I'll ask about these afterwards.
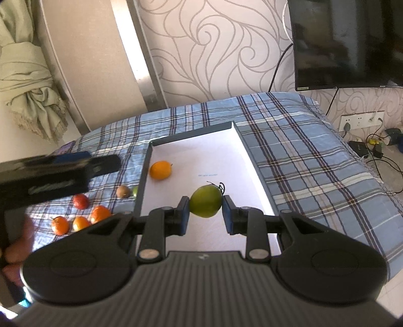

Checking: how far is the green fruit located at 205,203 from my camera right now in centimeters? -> ~13.2 cm
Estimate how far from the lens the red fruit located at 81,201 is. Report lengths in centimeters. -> ~29.8 cm
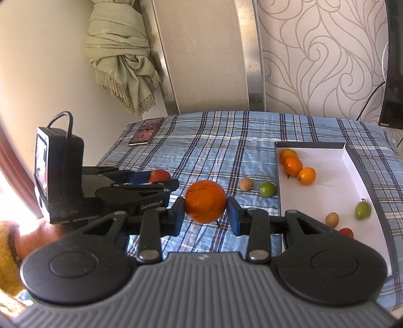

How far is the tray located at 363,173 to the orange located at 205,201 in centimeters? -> ~31.5 cm
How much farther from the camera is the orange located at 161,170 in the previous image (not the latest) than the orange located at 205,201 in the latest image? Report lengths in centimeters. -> 18.6 cm
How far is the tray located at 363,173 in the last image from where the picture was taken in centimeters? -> ~25.0 cm
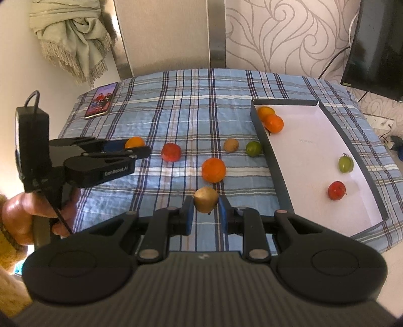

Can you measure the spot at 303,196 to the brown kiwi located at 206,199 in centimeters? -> ~20.0 cm
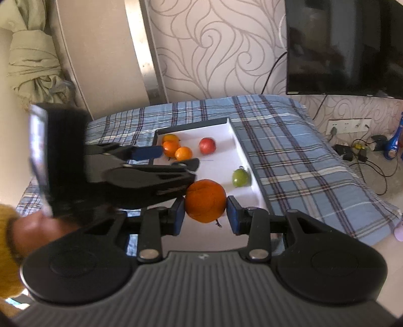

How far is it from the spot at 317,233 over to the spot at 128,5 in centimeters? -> ~68.9 cm
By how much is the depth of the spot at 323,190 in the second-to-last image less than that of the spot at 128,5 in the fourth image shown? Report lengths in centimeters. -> 15.9 cm
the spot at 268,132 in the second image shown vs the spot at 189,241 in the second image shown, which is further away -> the spot at 268,132 in the second image shown
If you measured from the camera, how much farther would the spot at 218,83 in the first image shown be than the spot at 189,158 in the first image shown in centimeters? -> ~26.3 cm
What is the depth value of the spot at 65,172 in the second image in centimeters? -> ~12.0 cm
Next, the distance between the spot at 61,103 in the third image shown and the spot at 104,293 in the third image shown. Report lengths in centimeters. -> ~66.1 cm
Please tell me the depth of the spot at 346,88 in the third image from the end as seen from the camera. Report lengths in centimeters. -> ~49.6 cm
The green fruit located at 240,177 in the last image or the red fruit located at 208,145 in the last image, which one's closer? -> the green fruit
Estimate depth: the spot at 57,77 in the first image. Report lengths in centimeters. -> ~49.5 cm
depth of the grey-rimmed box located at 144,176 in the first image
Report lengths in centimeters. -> ~29.8 cm
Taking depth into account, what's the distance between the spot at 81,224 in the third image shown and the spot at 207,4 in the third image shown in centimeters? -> ~61.0 cm
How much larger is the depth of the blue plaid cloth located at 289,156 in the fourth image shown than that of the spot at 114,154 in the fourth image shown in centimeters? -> ~15.0 cm
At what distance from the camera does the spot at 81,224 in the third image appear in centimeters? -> ~23.8 cm
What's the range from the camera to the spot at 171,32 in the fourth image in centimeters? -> ~54.5 cm
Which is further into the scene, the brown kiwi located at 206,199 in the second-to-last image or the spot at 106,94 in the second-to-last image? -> the spot at 106,94 in the second-to-last image
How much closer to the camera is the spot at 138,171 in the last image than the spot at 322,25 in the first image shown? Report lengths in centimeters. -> 22.0 cm
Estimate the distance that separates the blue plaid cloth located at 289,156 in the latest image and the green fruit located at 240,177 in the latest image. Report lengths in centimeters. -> ~13.3 cm
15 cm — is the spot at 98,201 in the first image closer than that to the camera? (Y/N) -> N
